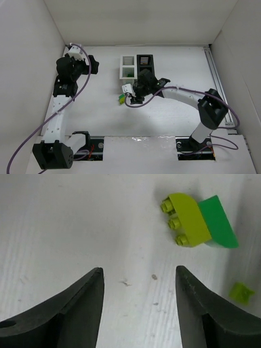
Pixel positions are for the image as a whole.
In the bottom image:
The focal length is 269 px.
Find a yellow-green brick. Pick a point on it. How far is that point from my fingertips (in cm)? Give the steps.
Where the fingertips would meet: at (140, 274), depth: about 14.9 cm
Yellow-green brick: at (187, 219), depth: about 22.0 cm
Ahead = object depth - fingertip depth = 22.0 - 14.9 = 7.1 cm
Right of the fingertips: about 3.6 cm
Down from the fingertips: about -3.5 cm
Distance = sqrt(ahead^2 + right^2 + down^2) = sqrt(7.1^2 + 3.6^2 + (-3.5)^2) = 8.7 cm
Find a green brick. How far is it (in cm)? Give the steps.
Location: (216, 219)
Edges: (206, 199), (228, 247)
Size in pixels = sqrt((228 - 206)^2 + (247 - 199)^2) = 53 px
Physical size: about 4.4 cm
Depth = focal length * physical size / size in pixels = 269 * 4.4 / 53 = 22.3 cm
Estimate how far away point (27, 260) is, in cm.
23.0
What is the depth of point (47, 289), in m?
0.232
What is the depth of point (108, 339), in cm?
23.9
